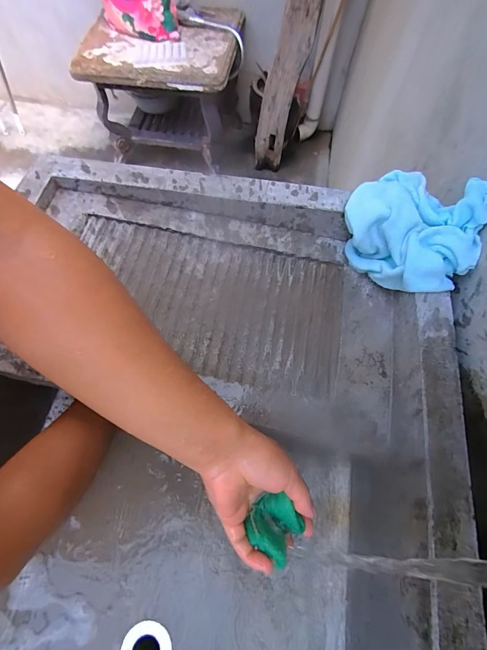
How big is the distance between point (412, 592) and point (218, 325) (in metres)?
0.305

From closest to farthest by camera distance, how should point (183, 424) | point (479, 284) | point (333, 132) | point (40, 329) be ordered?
point (40, 329), point (183, 424), point (479, 284), point (333, 132)

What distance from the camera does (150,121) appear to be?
1.795 metres

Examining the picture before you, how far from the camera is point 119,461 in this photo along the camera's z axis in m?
0.453

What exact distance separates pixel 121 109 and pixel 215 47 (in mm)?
852

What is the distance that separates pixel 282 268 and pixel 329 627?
0.439 m

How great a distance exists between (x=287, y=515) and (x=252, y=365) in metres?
0.153

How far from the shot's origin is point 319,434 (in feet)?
1.140

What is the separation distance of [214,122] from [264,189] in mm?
1218

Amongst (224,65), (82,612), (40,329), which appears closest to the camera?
(40,329)

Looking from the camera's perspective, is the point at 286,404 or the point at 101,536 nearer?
the point at 286,404

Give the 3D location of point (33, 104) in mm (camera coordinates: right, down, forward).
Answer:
(-1231, -1284, 1961)

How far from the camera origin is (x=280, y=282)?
0.428 m

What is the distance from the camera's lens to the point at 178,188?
1.408 ft

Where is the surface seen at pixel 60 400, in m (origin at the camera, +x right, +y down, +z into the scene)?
(-0.285, 0.118, 0.508)

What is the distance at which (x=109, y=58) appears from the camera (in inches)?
51.13

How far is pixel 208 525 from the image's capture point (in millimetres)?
434

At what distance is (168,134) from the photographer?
1582 mm

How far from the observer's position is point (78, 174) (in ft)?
1.455

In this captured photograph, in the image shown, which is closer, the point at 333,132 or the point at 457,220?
the point at 457,220

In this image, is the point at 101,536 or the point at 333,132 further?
the point at 333,132

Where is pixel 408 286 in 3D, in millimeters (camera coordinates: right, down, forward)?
(176, -40, 356)

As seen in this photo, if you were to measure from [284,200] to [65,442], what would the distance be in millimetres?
367
